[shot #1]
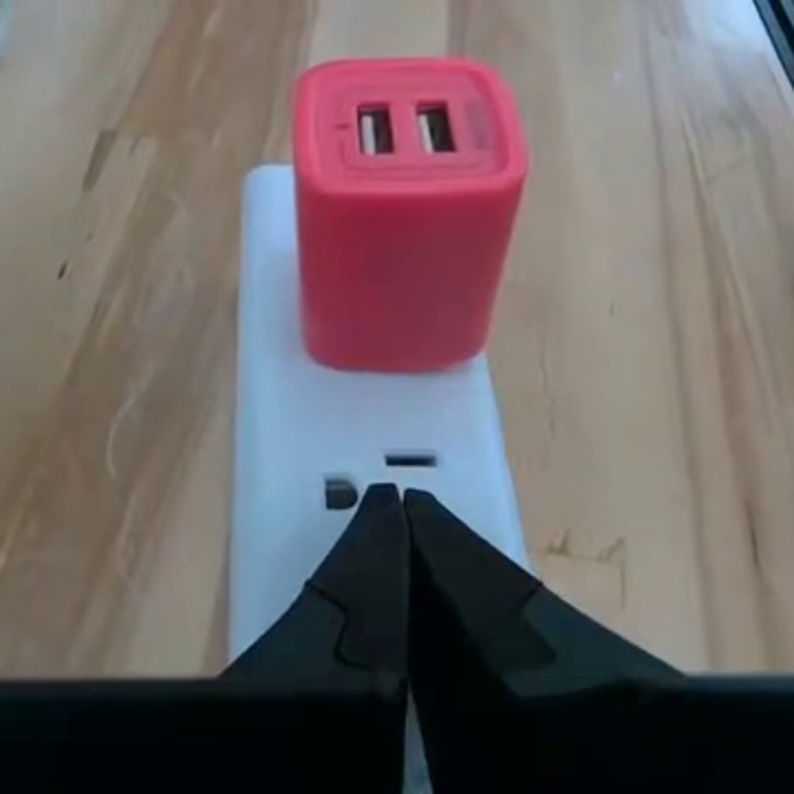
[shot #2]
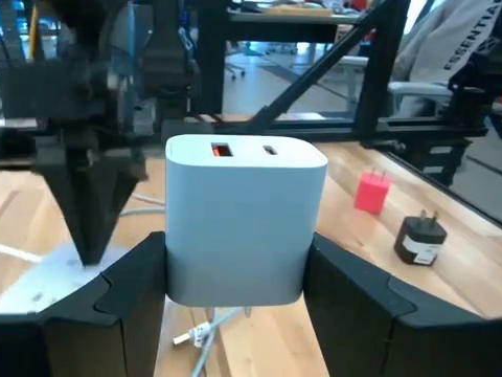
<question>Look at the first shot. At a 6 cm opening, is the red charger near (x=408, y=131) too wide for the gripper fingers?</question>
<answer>No.</answer>
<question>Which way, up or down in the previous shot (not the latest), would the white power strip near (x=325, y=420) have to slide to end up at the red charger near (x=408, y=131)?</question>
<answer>Up.</answer>
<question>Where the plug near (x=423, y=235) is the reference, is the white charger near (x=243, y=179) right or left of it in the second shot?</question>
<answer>Left.</answer>
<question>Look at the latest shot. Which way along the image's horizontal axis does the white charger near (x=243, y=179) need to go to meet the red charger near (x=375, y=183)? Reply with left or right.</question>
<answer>Right.</answer>
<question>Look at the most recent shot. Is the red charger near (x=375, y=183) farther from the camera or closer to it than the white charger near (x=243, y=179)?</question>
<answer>Farther.</answer>
